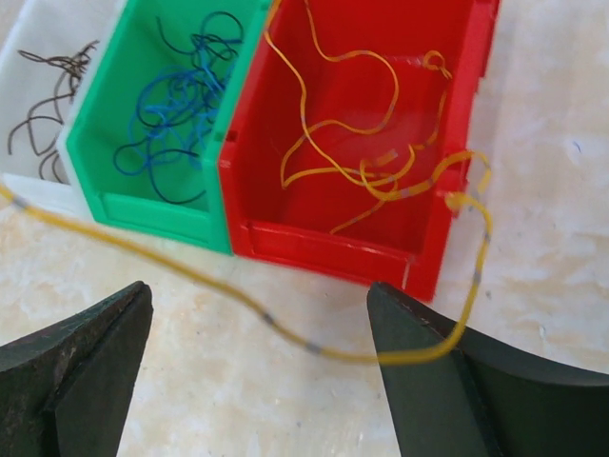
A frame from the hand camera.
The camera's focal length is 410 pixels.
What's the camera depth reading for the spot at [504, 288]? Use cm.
Roughly 23.6 centimetres.
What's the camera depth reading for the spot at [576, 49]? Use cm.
Roughly 26.5 centimetres.
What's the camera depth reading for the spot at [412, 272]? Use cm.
Roughly 21.0 centimetres.
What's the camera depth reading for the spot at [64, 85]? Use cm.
Roughly 35.7 centimetres.
